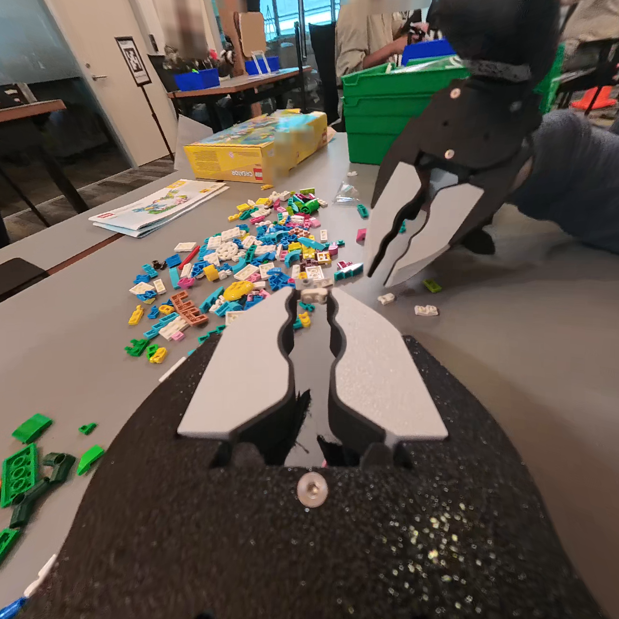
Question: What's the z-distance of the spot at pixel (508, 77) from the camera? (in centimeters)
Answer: 15.9 centimeters

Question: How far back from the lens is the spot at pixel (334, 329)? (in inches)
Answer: 4.0 inches

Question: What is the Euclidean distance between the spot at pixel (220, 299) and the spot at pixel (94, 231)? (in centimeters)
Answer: 32.1 centimeters

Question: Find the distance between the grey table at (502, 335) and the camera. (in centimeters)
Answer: 19.6 centimeters

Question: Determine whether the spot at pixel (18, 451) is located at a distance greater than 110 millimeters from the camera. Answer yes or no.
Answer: Yes

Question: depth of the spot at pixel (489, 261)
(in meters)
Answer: 0.258 meters

